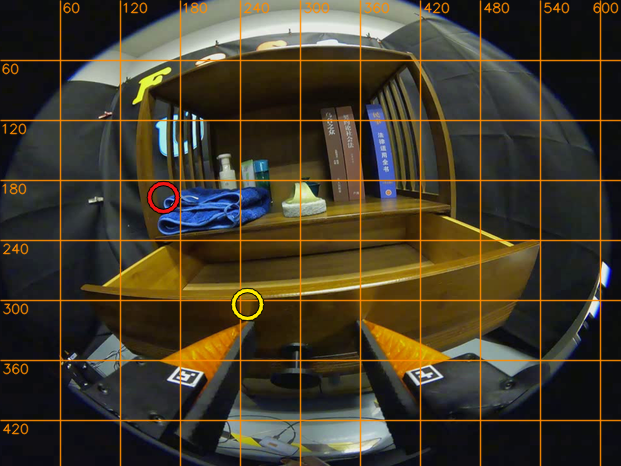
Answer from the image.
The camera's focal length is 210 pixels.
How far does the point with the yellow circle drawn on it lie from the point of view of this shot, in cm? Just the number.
12.1

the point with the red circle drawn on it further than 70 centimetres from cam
Yep

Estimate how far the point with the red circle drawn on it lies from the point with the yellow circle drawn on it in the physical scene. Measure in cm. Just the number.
110.1

